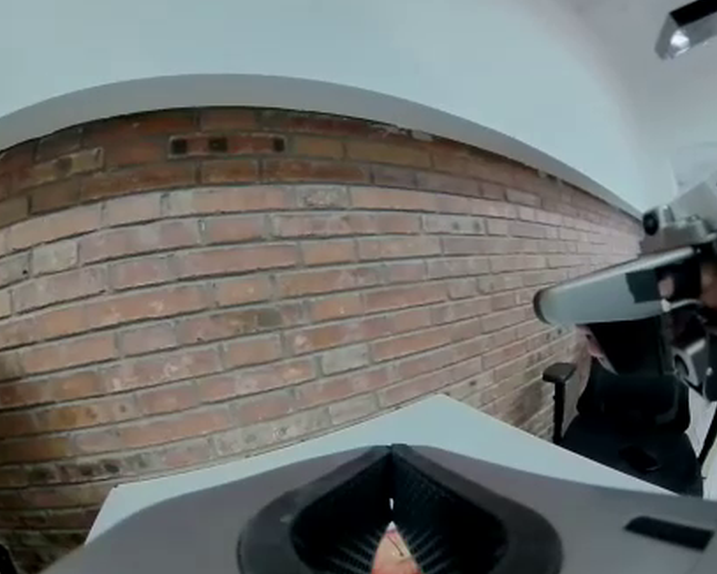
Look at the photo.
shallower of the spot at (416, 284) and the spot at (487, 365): The spot at (416, 284).
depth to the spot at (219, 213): 46.9 cm.
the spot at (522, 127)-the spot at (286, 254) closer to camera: The spot at (286, 254).
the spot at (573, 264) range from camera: 98.1 cm.
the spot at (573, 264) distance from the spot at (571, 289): 119.2 cm.
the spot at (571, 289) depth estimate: 13.4 cm.
